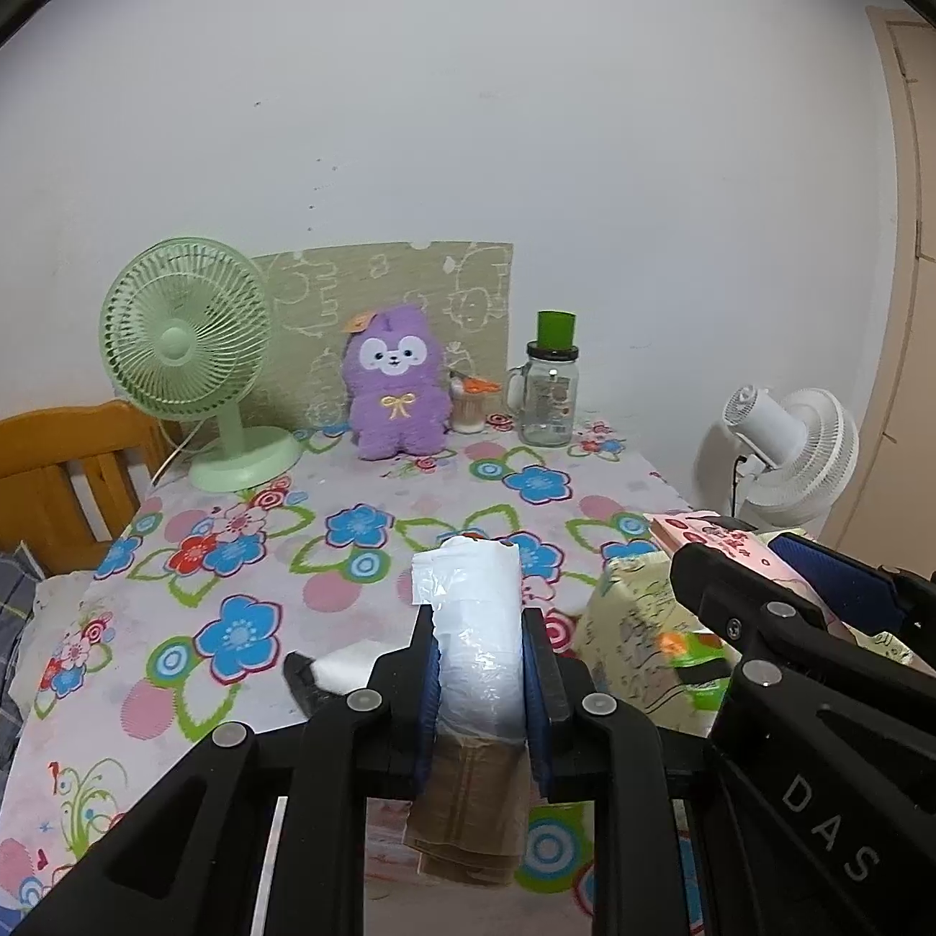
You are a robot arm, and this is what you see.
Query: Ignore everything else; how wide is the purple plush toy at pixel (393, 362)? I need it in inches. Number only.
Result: 4.8
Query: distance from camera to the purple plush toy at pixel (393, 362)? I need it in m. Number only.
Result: 0.562
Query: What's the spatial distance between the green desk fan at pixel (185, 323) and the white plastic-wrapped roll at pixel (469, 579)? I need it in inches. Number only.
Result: 17.1
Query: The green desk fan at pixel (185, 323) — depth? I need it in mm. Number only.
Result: 356
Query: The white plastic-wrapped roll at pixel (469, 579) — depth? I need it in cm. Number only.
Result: 11.3
